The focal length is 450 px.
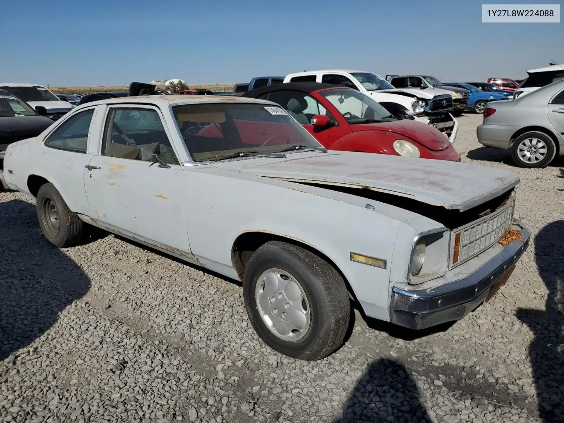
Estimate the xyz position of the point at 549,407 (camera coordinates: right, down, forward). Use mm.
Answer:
(1424, 1046, 2373)

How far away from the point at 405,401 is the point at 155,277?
2530 mm

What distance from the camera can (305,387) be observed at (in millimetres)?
2592

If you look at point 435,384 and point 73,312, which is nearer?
point 435,384

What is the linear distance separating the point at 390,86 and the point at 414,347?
1067 centimetres

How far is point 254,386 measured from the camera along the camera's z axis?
2.61 m

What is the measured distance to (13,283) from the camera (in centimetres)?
401

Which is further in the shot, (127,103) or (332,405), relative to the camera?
(127,103)

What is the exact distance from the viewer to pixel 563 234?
4898mm

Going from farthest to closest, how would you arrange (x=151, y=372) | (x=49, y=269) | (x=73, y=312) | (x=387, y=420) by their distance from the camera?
(x=49, y=269) → (x=73, y=312) → (x=151, y=372) → (x=387, y=420)

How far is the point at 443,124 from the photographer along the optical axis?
1065cm

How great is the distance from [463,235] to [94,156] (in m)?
3.20

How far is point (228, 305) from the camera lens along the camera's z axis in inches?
140

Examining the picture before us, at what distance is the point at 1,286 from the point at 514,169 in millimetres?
8463

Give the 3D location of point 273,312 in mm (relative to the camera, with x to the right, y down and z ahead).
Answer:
(-55, 651, 2867)

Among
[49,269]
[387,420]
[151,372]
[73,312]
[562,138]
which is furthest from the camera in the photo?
[562,138]

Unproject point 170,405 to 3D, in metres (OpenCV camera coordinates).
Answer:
(-0.61, 1.07, 2.45)

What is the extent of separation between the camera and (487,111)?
9023mm

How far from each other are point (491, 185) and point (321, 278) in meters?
1.29

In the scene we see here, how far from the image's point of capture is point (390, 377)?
2668 millimetres

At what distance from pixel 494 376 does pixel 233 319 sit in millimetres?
1775

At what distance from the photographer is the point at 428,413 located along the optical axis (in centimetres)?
236

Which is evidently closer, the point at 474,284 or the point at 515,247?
the point at 474,284
